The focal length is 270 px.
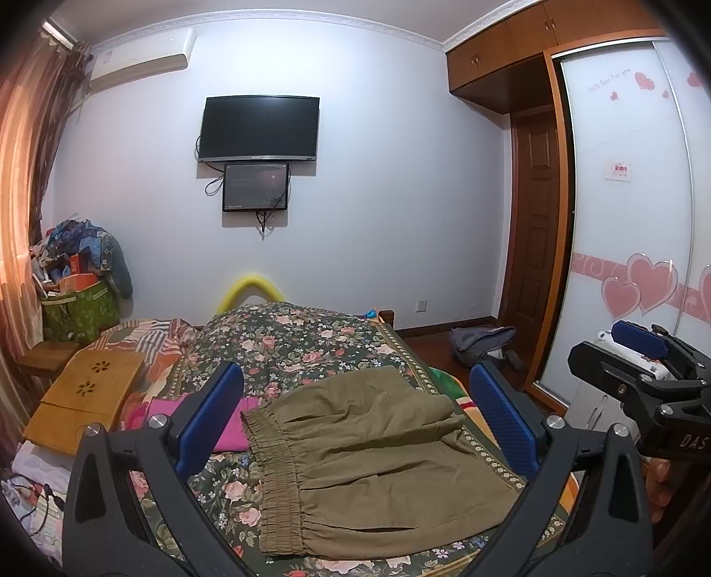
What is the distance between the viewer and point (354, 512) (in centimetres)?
24.2

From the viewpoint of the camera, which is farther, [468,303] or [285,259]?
[468,303]

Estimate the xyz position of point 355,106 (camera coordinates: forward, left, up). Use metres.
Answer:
(1.561, 0.015, 1.217)

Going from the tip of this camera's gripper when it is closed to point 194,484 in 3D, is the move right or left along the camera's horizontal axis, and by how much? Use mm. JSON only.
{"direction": "left", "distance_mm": 254}

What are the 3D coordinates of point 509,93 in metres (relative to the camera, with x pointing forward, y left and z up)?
(1.491, -1.185, 1.504)

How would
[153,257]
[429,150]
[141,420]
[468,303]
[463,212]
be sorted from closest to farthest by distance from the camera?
[141,420] → [153,257] → [429,150] → [463,212] → [468,303]

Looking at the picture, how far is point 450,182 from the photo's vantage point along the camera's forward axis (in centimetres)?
194.9

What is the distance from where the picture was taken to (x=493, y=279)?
2350 mm

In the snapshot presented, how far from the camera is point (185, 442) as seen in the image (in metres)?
0.061

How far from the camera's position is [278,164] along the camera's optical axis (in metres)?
1.452

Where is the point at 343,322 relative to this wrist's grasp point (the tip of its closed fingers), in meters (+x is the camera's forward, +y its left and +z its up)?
(0.798, 0.048, -0.088)

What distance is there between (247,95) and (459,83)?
5.143 feet

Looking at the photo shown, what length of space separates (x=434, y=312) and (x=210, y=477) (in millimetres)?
2089

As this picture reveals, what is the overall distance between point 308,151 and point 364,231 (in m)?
0.645

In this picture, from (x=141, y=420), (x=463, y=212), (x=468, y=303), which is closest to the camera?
(x=141, y=420)

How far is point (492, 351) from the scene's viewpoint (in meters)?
1.565

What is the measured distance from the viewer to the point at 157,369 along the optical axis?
0.776 metres

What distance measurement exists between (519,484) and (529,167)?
7.749ft

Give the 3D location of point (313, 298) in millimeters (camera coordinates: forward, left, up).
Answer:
(1818, 292, -81)

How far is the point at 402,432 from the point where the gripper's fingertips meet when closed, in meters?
0.380

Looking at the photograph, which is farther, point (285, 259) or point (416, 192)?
point (416, 192)

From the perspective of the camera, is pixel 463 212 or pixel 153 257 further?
pixel 463 212

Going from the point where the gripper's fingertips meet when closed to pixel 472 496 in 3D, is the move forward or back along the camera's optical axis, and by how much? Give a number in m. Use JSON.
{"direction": "forward", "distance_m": 0.141}

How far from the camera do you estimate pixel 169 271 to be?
1432 millimetres

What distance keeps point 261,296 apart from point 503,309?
6.819 ft

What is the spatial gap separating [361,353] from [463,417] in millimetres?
341

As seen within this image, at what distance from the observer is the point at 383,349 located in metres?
0.759
